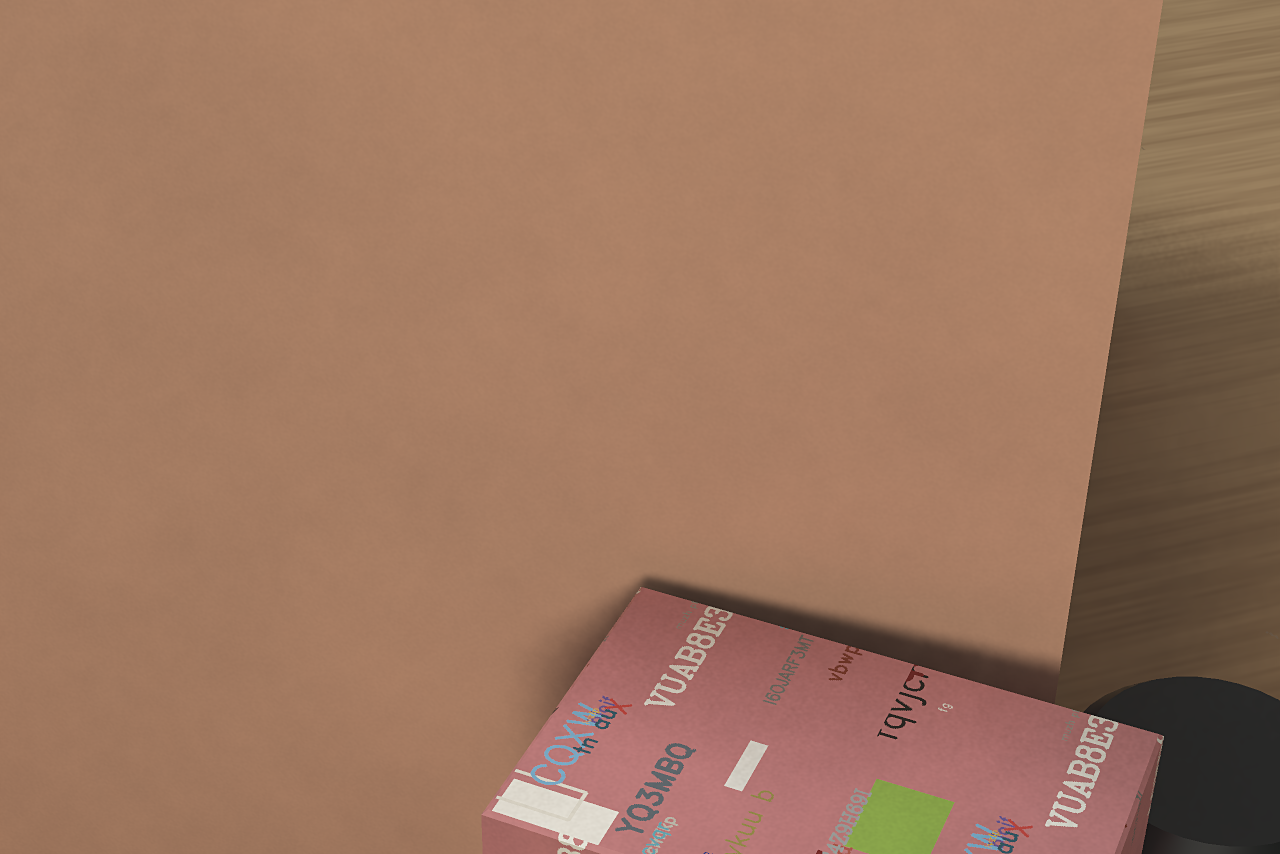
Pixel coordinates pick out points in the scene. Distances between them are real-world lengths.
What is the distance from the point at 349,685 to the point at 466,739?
26 millimetres

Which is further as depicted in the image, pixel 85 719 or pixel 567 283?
pixel 85 719

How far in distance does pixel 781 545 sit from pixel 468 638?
0.069 metres

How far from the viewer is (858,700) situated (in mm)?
391

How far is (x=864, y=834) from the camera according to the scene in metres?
0.365

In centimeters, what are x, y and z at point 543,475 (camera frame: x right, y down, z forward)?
(-1.7, 0.9, 41.5)

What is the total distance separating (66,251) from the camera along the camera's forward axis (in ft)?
1.354

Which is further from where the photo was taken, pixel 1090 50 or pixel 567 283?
pixel 567 283

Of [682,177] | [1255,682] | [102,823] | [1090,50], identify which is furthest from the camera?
[1255,682]

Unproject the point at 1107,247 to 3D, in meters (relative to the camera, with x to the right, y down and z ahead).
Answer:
(0.073, -0.028, 0.361)

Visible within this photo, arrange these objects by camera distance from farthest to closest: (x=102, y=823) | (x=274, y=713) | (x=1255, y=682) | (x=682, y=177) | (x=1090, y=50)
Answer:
(x=1255, y=682)
(x=102, y=823)
(x=274, y=713)
(x=682, y=177)
(x=1090, y=50)

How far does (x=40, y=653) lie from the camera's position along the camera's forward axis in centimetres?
47.3

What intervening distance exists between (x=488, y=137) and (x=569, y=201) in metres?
0.017

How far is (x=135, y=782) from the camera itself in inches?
19.20

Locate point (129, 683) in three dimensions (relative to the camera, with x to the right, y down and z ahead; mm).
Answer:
(-105, 52, 471)

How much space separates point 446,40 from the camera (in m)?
0.370

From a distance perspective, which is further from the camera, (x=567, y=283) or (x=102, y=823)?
(x=102, y=823)

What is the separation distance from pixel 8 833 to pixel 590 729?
18.4 centimetres

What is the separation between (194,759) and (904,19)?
0.228m

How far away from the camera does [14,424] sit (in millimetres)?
439

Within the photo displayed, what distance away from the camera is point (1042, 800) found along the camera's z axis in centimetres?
37.2

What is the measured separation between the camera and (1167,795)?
0.411m

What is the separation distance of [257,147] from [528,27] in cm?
5.6
